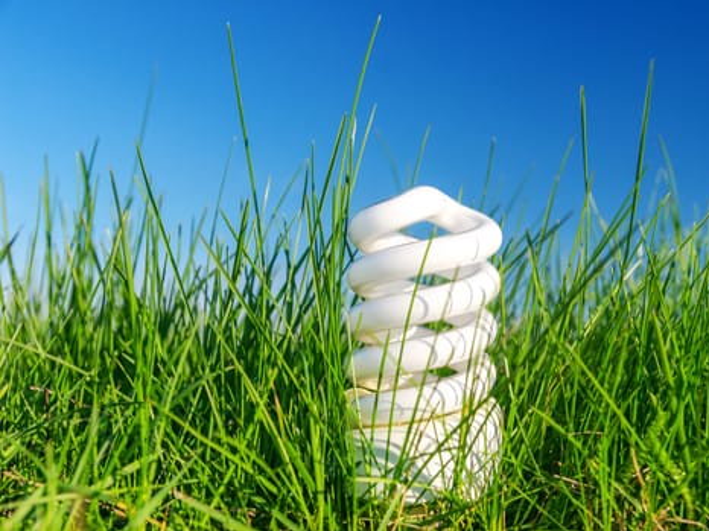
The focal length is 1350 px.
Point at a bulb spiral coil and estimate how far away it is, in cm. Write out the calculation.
Pixel: (425, 349)
Endpoints: (422, 187), (425, 498)
Apparent size = sqrt((425 - 422)**2 + (498 - 187)**2) = 311 px
Real size ~ 10.6 cm
Distance = focal length * real size / apparent size = 1350 * 10.6 / 311 = 46.0 cm
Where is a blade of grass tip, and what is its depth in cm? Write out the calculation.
Pixel: (245, 133)
Endpoints: (227, 23), (260, 254)
Apparent size = sqrt((260 - 227)**2 + (254 - 23)**2) = 233 px
Real size ~ 7.8 cm
Distance = focal length * real size / apparent size = 1350 * 7.8 / 233 = 45.2 cm
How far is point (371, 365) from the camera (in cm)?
46.2
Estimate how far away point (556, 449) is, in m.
0.50
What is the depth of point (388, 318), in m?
0.46
